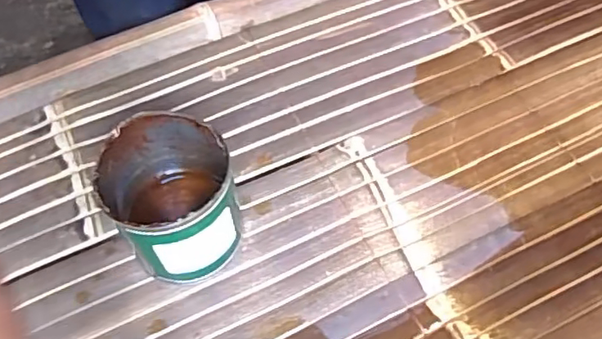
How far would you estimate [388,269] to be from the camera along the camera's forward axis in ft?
1.646

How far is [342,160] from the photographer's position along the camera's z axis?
560mm

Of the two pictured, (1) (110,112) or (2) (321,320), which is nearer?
(2) (321,320)

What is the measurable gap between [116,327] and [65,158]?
0.594ft

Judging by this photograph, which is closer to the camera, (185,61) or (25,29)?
(185,61)

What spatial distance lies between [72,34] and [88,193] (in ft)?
2.324

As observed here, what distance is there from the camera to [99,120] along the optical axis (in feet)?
1.904

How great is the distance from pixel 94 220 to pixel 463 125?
369 mm

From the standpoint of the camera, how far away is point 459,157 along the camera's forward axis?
564mm

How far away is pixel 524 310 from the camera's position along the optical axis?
0.481 metres

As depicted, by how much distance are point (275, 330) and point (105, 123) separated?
0.272 meters

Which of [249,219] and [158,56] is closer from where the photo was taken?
[249,219]

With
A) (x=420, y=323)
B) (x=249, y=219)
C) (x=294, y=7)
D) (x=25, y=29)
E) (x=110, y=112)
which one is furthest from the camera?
(x=25, y=29)

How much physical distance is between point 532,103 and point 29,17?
0.944 metres

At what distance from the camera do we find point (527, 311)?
0.481m

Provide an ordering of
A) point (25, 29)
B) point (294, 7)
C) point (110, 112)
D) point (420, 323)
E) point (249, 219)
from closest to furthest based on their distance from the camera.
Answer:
point (420, 323) < point (249, 219) < point (110, 112) < point (294, 7) < point (25, 29)

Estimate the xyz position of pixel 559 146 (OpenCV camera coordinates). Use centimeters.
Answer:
(25.8, -2.3, 57.3)

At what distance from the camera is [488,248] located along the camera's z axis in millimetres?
512

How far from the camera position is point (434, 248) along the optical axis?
1.677 ft

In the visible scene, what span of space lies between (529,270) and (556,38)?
29.4 cm

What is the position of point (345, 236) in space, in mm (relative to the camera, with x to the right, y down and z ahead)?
(40, 60, 517)

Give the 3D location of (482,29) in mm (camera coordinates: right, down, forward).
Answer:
(204, -157, 647)

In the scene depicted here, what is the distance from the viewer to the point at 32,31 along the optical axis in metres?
1.101
